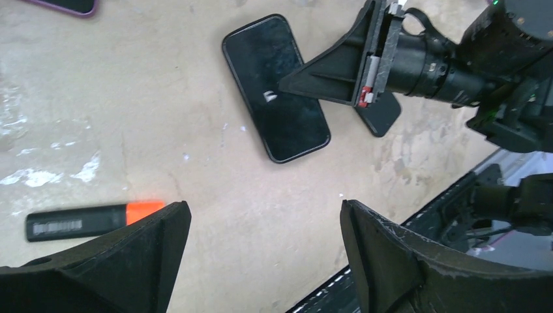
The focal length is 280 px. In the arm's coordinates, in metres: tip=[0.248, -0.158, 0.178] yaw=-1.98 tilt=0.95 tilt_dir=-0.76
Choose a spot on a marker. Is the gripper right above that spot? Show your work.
Marker: pixel (77, 223)
Where the gripper would land: (202, 187)
Offset right in the image ≈ -0.109 m
Offset up in the image ≈ -0.028 m
Image right, in the arm's axes = (cos(yaw), sin(yaw)) = (cos(-1.98), sin(-1.98)) = (-0.398, -0.917)
Image up, in the arm's axes = (-sin(yaw), cos(yaw)) = (0.917, -0.398)
Move = offset right * image right + offset up * image up = -0.109 * (-0.398, -0.917) + (-0.028) * (0.917, -0.398) = (0.018, 0.111) m
Target = tip + move = (0.248, -0.158) + (0.018, 0.111) = (0.266, -0.047) m
Distance to move = sqrt(0.018^2 + 0.111^2) = 0.112 m
Lined up (within 0.02 m)? 0.112 >= 0.02, so no
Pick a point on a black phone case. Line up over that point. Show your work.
Black phone case: pixel (312, 149)
Where the gripper would land: (202, 187)
Offset right in the image ≈ 0.131 m
Offset up in the image ≈ 0.045 m
Image right, in the arm's axes = (cos(yaw), sin(yaw)) = (cos(-1.98), sin(-1.98)) = (-0.398, -0.917)
Image up, in the arm's axes = (-sin(yaw), cos(yaw)) = (0.917, -0.398)
Move = offset right * image right + offset up * image up = 0.131 * (-0.398, -0.917) + 0.045 * (0.917, -0.398) = (-0.011, -0.138) m
Target = tip + move = (0.248, -0.158) + (-0.011, -0.138) = (0.237, -0.296) m
Distance to move = sqrt((-0.011)^2 + (-0.138)^2) = 0.138 m
Lined up before moving (within 0.02 m)? 0.138 >= 0.02, so no
